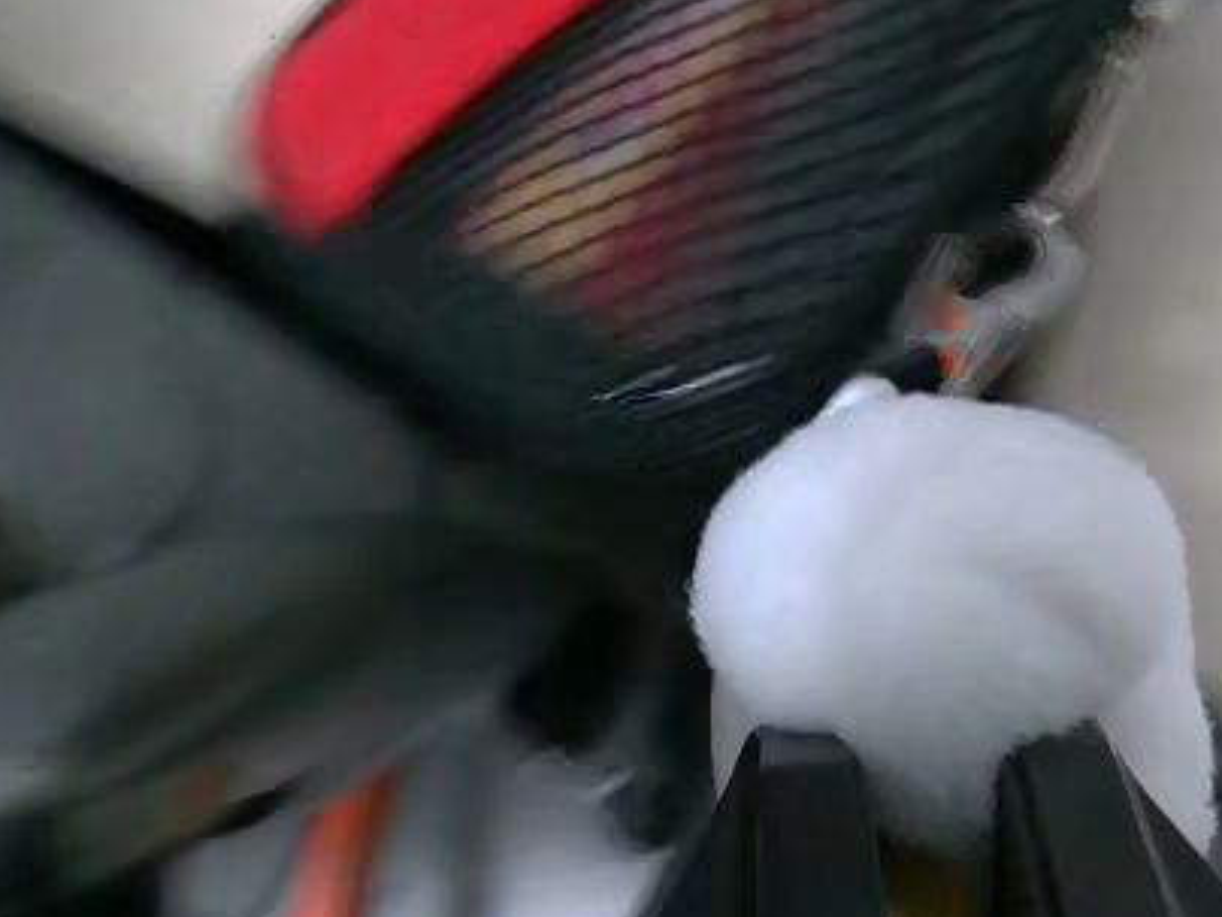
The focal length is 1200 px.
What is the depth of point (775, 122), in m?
0.152
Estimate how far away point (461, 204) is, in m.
0.165
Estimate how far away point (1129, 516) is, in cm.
9.0
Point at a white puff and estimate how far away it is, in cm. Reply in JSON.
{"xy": [942, 606], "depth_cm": 8.5}
